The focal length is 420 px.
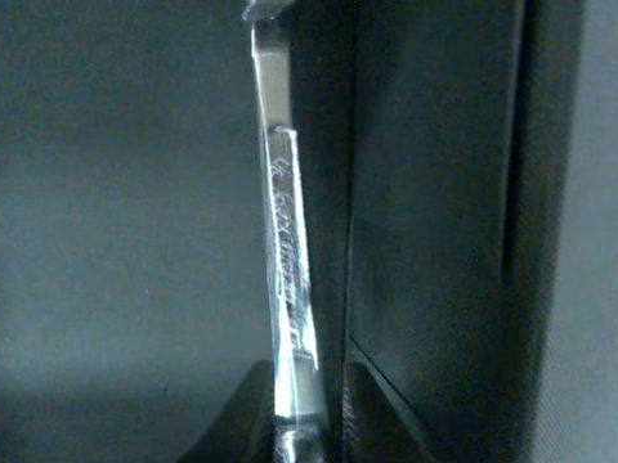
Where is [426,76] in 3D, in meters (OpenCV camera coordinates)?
(0.026, -0.034, 0.090)

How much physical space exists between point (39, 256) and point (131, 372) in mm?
46

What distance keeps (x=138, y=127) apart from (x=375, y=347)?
96mm

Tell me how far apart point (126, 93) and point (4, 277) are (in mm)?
66

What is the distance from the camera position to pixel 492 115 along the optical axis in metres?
0.071

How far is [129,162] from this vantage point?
0.413 ft

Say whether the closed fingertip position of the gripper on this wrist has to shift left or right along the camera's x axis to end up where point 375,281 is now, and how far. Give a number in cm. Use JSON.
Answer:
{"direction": "right", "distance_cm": 1.9}

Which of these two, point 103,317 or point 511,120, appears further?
point 103,317

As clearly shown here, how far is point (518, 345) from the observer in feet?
0.228

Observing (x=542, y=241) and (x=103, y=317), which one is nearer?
(x=542, y=241)

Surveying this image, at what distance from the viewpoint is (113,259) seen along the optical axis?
5.08 inches

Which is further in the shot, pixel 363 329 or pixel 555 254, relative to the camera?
pixel 363 329

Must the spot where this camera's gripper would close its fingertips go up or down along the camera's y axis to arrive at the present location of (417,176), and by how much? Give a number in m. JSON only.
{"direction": "up", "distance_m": 0.047}

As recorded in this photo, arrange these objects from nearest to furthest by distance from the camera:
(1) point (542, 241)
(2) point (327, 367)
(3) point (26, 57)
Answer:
(1) point (542, 241) < (3) point (26, 57) < (2) point (327, 367)

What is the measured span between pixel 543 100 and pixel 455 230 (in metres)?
0.029

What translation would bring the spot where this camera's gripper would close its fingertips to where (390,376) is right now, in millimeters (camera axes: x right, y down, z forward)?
(22, 5, 18)

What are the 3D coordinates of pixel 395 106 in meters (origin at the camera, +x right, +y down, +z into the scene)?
(0.022, -0.031, 0.104)

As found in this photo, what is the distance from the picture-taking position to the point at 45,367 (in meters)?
0.130

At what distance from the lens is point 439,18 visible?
3.31 inches

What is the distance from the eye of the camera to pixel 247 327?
14.1cm

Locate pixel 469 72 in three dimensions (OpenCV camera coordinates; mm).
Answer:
(29, -29, 76)

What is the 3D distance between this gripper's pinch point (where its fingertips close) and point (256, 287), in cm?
5.0

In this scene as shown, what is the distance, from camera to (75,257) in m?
0.127

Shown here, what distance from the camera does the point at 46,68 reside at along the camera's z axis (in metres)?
0.118

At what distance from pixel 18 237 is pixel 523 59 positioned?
13.6cm

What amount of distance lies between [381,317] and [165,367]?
0.241 ft

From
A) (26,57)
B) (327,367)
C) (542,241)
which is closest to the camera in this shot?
(542,241)
